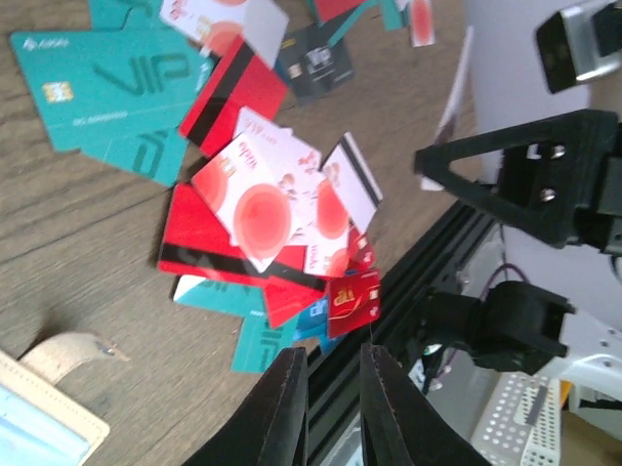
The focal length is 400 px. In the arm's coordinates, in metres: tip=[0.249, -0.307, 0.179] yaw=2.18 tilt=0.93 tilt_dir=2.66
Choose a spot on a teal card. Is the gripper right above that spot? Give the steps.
Teal card: at (104, 86)
Where the gripper would land: (79, 281)
Gap right in the picture ≈ 0.014 m
Gap up in the picture ≈ 0.101 m
Picture right, in the arm's axes = (cos(yaw), sin(yaw)) = (cos(2.18), sin(2.18)) = (-0.572, 0.820)
Picture up, in the arm's axes = (-sin(yaw), cos(yaw)) = (-0.820, -0.572)
Move = gap right × picture right + gap up × picture up = 0.014 × (-0.572, 0.820) + 0.101 × (-0.820, -0.572) = (-0.091, -0.046) m
Target = tip + move = (0.249, -0.307) + (-0.091, -0.046) = (0.158, -0.353) m
Distance to move = √((-0.091)² + (-0.046)²) = 0.102 m
Lined up (within 0.02 m)? 0.102 ≥ 0.02, so no
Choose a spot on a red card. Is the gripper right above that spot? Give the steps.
Red card: at (354, 296)
Where the gripper would land: (79, 281)
Gap right in the picture ≈ 0.235 m
Gap up in the picture ≈ -0.052 m
Picture right, in the arm's axes = (cos(yaw), sin(yaw)) = (cos(2.18), sin(2.18)) = (-0.572, 0.820)
Picture up, in the arm's axes = (-sin(yaw), cos(yaw)) = (-0.820, -0.572)
Move = gap right × picture right + gap up × picture up = 0.235 × (-0.572, 0.820) + (-0.052) × (-0.820, -0.572) = (-0.092, 0.222) m
Target = tip + move = (0.249, -0.307) + (-0.092, 0.222) = (0.157, -0.085) m
Distance to move = √((-0.092)² + 0.222²) = 0.240 m
Lined up (within 0.02 m)? 0.240 ≥ 0.02, so no
